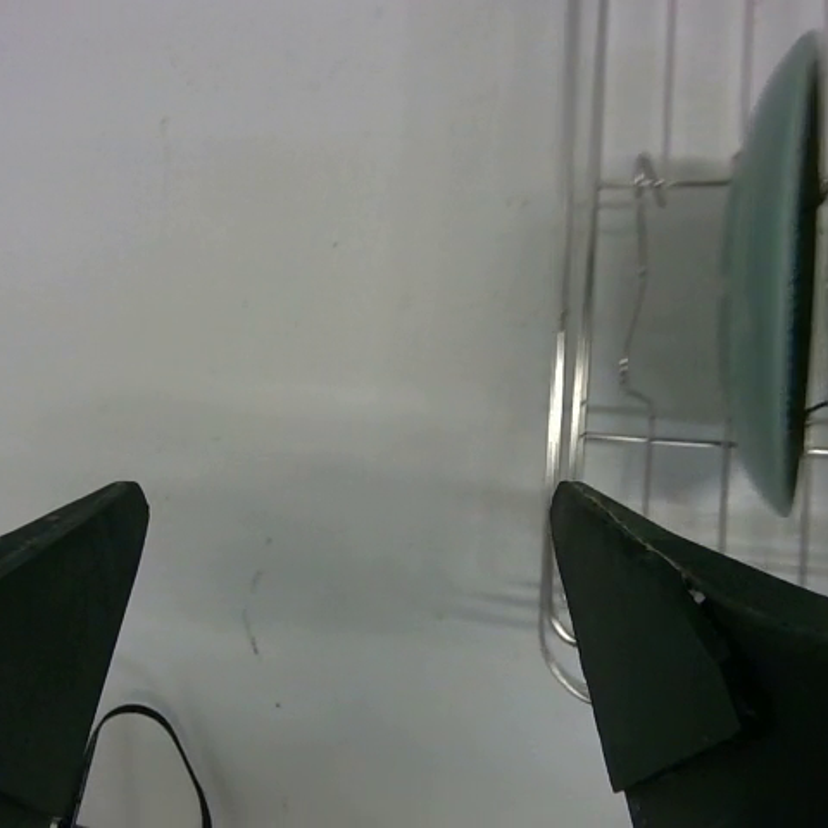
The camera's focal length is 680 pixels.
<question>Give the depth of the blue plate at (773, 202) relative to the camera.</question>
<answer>It's about 16.2 cm away.</answer>
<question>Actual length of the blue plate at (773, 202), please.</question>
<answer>Approximately 11.7 cm.</answer>
